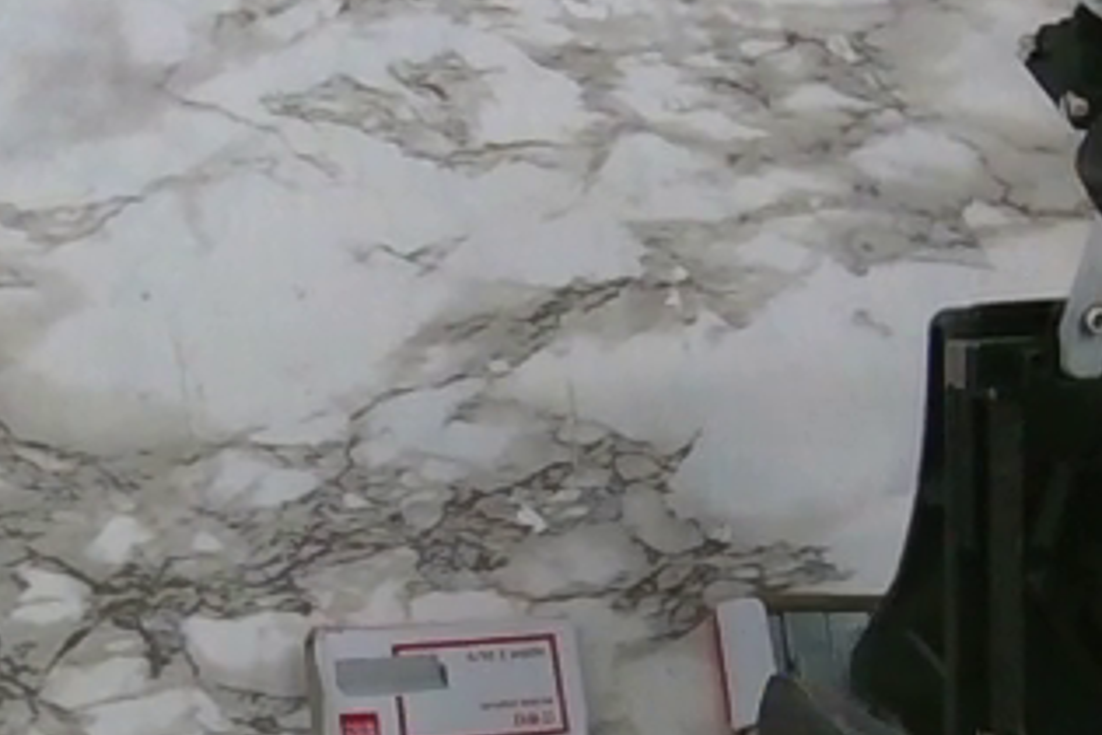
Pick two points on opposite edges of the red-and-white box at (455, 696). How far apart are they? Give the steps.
Physical size ≈ 7.0 cm
Opposite edges: (311, 708), (587, 686)
Size in the image = √((587 − 311)² + (708 − 686)²) = 277 px
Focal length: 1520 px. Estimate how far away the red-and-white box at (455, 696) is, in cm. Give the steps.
Distance = focal length × physical size / size in the image = 1520 × 7.0 / 277 = 38.4 cm
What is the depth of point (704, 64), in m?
0.49
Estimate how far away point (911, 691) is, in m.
0.36
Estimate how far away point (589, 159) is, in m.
0.47
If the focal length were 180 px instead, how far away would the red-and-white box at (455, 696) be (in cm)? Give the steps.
Distance = focal length × physical size / size in the image = 180 × 7.0 / 277 = 4.5 cm
